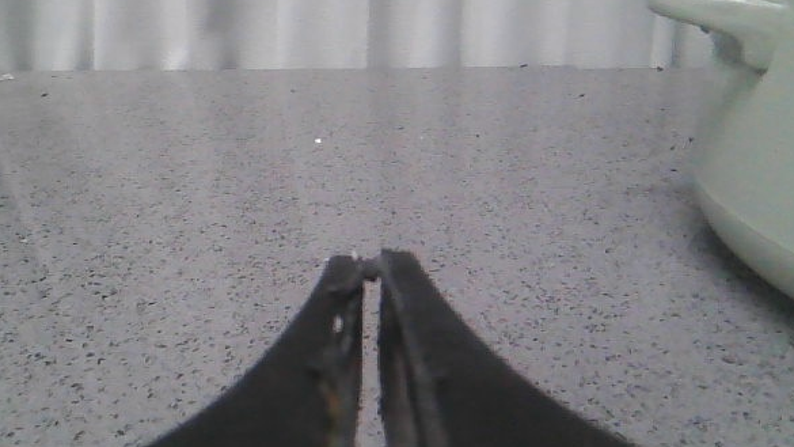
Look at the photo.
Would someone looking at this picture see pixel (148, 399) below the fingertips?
yes

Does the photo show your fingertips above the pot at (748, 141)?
no

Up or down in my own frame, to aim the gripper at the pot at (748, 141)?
down

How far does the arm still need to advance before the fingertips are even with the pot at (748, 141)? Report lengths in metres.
0.148

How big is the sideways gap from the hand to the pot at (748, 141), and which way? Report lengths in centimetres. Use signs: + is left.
-15.1

